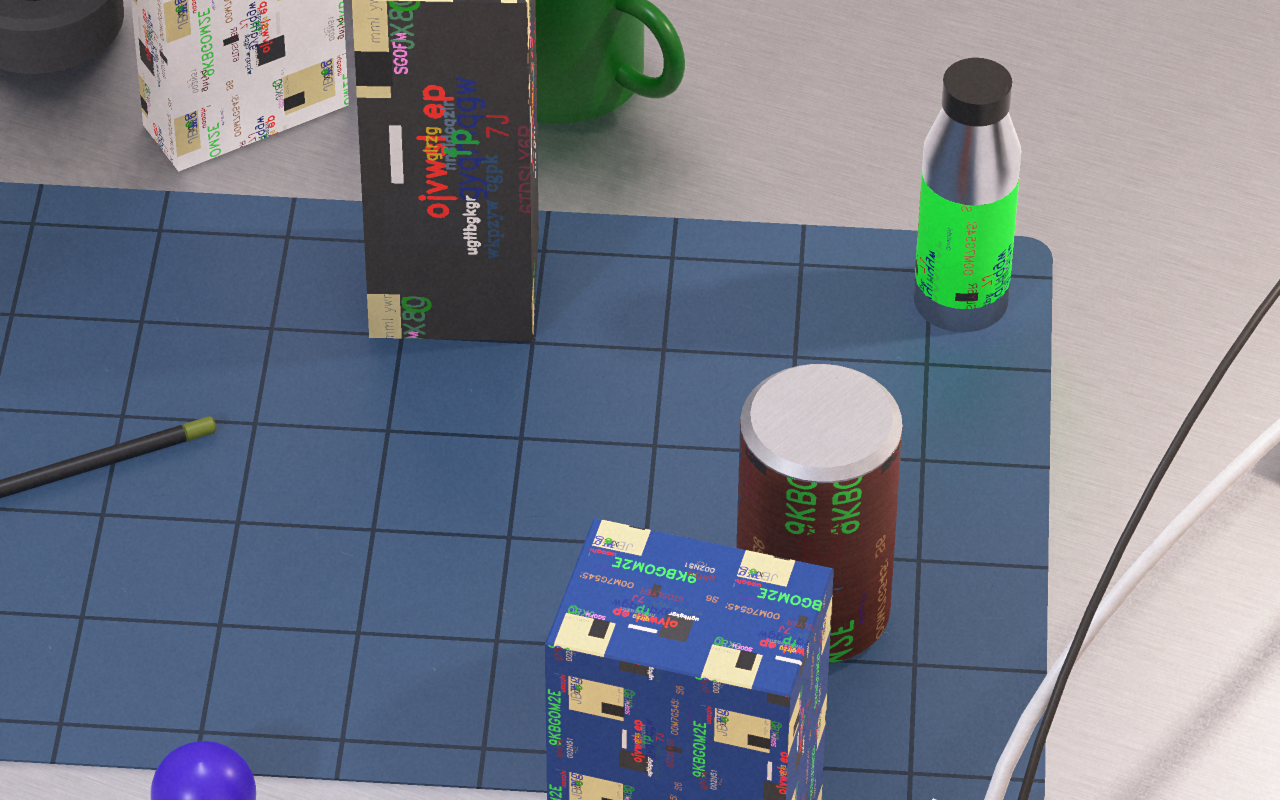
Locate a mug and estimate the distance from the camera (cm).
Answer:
(599,57), 219.8 cm

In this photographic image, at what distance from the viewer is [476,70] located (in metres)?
2.002

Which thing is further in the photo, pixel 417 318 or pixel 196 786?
pixel 417 318

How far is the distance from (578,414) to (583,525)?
0.066 metres

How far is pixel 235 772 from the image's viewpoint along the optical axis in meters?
1.902

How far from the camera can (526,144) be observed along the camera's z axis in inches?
80.02

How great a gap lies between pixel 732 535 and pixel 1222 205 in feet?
1.015

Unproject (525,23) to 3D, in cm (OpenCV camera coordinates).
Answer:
(-4.8, -15.8, 198.2)

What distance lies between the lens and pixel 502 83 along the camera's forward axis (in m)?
2.007

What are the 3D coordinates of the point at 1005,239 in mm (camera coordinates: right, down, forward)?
(162, -71, 2094)

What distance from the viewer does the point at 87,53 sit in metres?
2.241

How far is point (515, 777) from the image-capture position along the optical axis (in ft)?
6.389

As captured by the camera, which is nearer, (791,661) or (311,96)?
(791,661)

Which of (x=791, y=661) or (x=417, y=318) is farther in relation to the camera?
(x=417, y=318)

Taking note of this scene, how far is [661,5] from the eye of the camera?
228.0 centimetres

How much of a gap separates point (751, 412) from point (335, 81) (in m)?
0.379

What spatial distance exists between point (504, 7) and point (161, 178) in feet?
0.922

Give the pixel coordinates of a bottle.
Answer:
(968, 200)

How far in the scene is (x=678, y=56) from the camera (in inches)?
85.67
